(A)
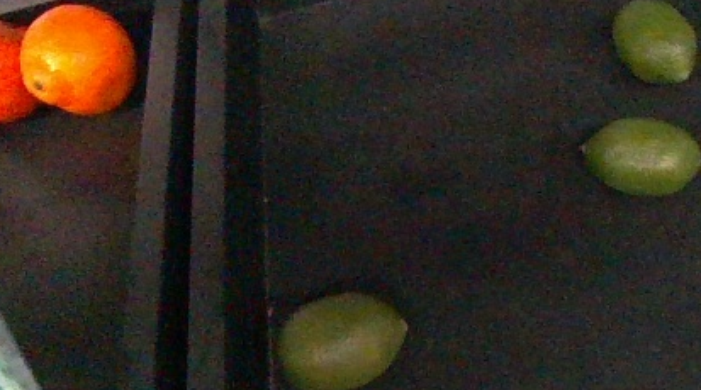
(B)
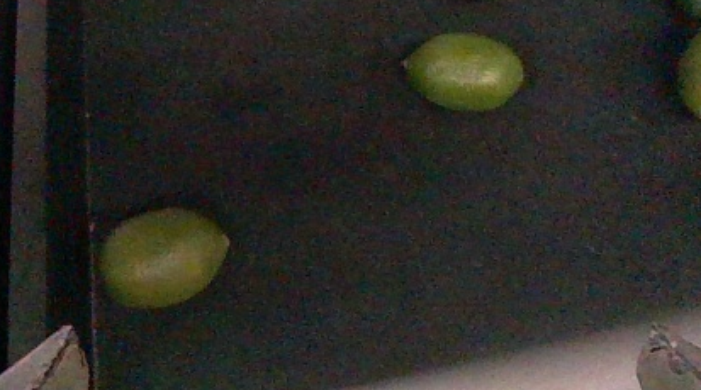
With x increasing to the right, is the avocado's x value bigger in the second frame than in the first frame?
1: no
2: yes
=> 1
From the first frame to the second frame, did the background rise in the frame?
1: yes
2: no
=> 1
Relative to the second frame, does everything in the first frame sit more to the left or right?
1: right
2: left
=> 1
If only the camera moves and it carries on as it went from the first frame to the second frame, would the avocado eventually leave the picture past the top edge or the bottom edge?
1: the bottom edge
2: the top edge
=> 2
